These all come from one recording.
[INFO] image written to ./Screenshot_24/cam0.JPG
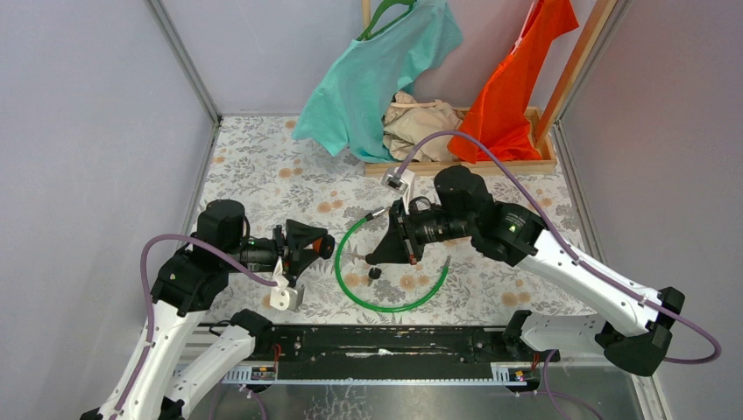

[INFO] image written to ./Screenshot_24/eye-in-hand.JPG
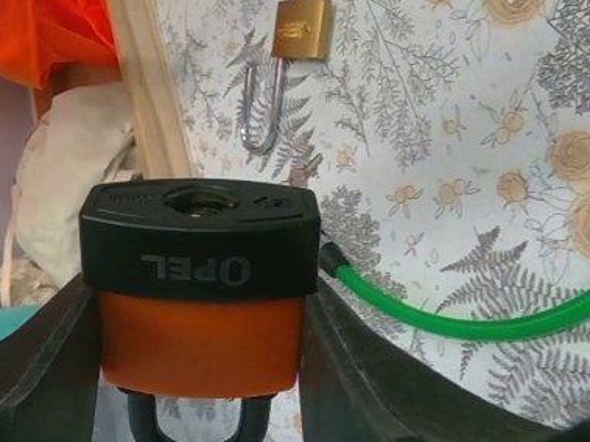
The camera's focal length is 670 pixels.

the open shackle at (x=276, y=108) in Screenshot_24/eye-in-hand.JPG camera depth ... 56 centimeters
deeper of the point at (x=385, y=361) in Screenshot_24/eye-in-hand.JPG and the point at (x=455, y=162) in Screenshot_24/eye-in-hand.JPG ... The point at (x=455, y=162) in Screenshot_24/eye-in-hand.JPG
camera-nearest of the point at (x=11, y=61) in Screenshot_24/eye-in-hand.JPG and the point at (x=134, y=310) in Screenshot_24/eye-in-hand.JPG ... The point at (x=134, y=310) in Screenshot_24/eye-in-hand.JPG
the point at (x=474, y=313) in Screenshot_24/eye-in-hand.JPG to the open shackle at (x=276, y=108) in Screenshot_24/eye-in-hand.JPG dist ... 24 centimeters
